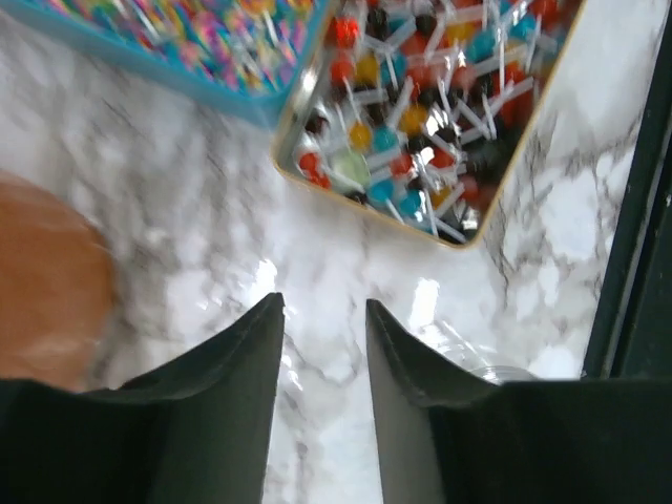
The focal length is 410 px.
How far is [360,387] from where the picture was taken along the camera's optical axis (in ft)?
0.867

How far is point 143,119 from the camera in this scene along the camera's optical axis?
0.247 metres

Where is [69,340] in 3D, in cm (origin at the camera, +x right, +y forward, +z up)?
(-13.3, 20.1, -4.1)

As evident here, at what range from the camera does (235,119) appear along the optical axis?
247mm

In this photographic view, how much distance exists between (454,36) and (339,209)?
11.9 cm

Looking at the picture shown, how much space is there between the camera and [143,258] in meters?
0.253

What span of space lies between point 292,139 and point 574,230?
18.6 cm

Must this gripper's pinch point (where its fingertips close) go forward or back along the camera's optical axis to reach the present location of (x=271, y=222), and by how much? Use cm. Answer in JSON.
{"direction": "forward", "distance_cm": 10.5}

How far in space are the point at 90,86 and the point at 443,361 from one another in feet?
0.862

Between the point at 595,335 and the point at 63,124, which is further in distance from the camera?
the point at 595,335

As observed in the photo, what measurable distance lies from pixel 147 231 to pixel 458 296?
0.651ft

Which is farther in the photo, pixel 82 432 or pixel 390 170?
pixel 390 170

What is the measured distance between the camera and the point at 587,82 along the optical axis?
25.4 cm

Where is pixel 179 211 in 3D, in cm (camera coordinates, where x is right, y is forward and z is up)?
(-9.8, 25.2, 2.8)

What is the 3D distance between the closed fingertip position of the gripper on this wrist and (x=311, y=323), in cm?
11.4

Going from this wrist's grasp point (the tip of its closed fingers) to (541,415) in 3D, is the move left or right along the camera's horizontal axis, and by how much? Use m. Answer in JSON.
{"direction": "right", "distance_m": 0.022}

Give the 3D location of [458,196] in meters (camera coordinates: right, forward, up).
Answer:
(0.071, 0.244, 0.036)

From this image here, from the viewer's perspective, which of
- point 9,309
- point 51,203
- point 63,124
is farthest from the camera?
point 63,124

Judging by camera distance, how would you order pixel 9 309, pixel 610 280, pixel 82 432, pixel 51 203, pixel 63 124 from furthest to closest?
pixel 610 280, pixel 63 124, pixel 51 203, pixel 9 309, pixel 82 432

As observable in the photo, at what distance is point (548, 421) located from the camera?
0.032 meters

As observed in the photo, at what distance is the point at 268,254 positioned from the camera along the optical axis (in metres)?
0.256

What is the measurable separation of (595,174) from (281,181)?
19.8 centimetres

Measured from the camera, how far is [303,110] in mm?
237

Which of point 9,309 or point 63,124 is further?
point 63,124

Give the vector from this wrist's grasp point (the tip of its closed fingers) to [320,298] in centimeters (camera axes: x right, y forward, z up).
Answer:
(-0.5, 11.0, -0.7)

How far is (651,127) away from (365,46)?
18.9 cm

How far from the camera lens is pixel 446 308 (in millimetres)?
262
